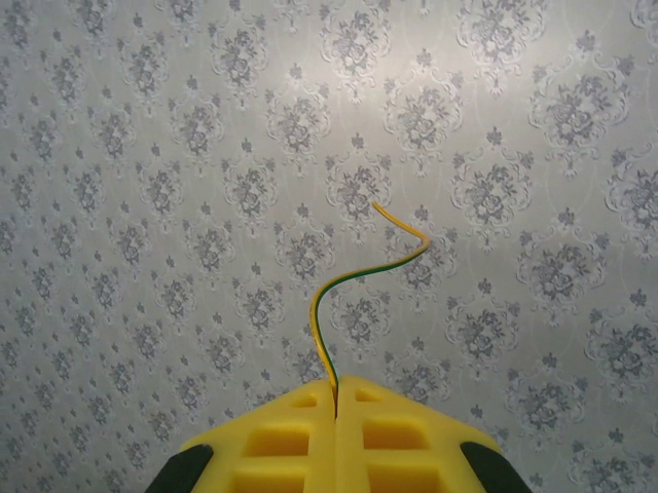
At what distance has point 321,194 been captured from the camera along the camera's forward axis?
1.277 feet

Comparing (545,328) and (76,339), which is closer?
(545,328)

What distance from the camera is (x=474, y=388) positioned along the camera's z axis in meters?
0.38

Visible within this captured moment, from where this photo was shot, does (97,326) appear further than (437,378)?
Yes

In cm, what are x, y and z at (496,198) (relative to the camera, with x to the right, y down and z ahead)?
(13.9, -4.1, 33.7)

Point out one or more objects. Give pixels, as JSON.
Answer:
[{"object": "yellow-green strand", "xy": [322, 289]}]

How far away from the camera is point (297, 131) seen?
38.2cm

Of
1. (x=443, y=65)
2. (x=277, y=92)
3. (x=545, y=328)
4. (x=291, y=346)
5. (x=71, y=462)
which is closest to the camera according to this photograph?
(x=443, y=65)

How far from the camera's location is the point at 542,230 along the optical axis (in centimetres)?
33.1

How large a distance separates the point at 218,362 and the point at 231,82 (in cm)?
31.9

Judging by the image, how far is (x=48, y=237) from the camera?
0.54 m

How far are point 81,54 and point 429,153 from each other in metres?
0.40

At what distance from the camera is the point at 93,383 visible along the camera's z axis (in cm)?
58.1

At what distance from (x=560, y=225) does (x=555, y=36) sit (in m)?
0.14

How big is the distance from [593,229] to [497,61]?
6.07 inches

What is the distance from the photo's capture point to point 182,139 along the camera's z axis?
1.400ft

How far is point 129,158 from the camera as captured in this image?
1.501ft

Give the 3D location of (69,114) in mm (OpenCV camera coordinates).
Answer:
(-310, -157, 472)
